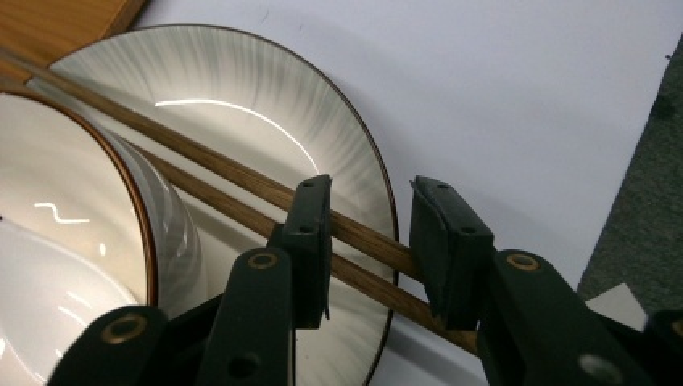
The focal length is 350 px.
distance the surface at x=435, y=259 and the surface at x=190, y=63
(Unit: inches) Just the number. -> 5.1
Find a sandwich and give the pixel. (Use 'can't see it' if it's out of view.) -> can't see it
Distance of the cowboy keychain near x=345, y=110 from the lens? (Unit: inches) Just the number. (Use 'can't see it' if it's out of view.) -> can't see it
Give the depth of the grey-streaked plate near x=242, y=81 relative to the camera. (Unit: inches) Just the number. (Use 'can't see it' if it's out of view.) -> 5.8
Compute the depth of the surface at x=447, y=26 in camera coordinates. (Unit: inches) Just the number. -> 6.5
